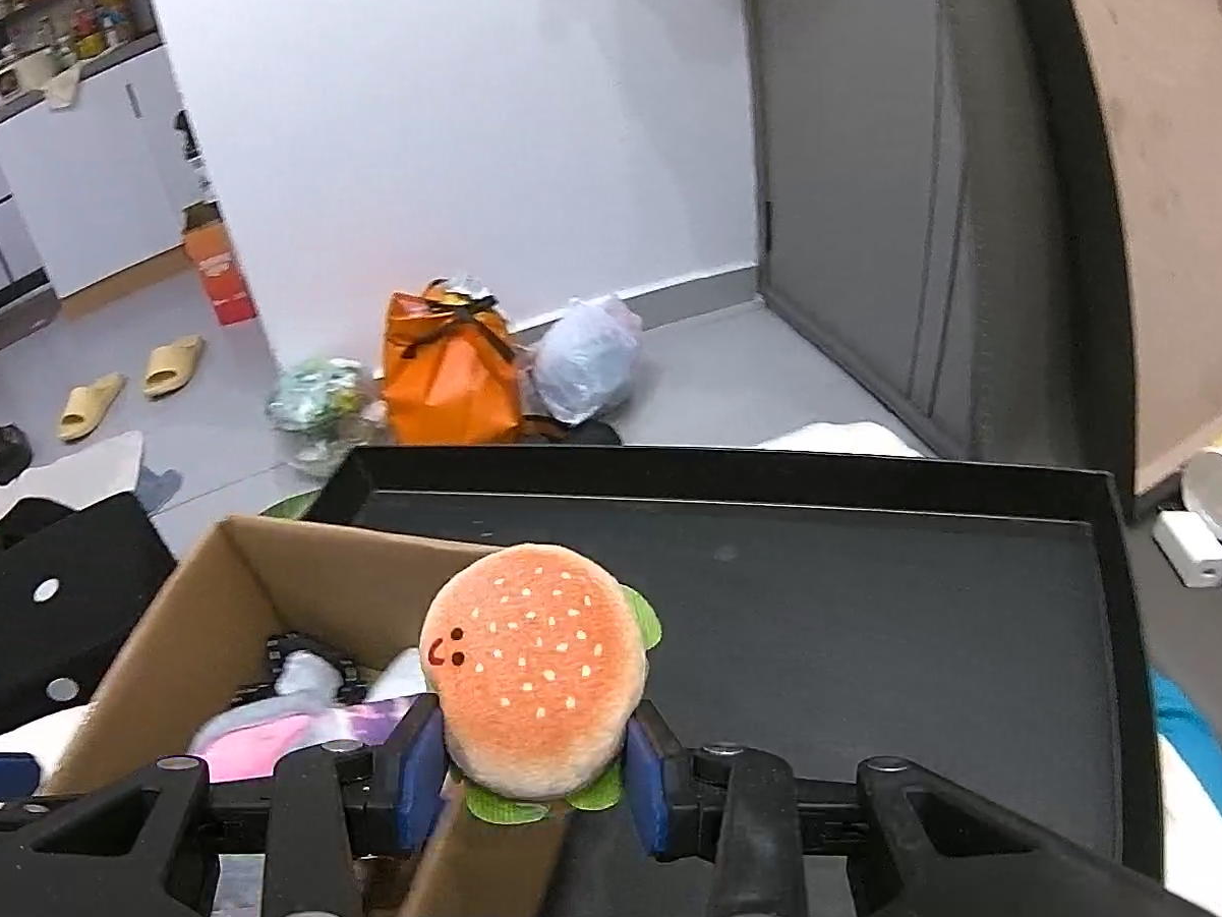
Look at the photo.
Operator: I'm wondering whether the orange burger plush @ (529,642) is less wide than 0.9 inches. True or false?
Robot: False
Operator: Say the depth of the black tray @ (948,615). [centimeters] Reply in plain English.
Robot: From where the picture was taken, the black tray @ (948,615) is about 29.8 centimeters away.
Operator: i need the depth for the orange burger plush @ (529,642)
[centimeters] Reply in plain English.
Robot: The depth of the orange burger plush @ (529,642) is 13.4 centimeters.
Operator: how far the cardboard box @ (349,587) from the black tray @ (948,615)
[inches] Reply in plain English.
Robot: The distance from the cardboard box @ (349,587) to the black tray @ (948,615) is 10.1 inches.
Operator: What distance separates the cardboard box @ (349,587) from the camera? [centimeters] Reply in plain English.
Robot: The estimated depth of the cardboard box @ (349,587) from the camera is 30.2 centimeters.
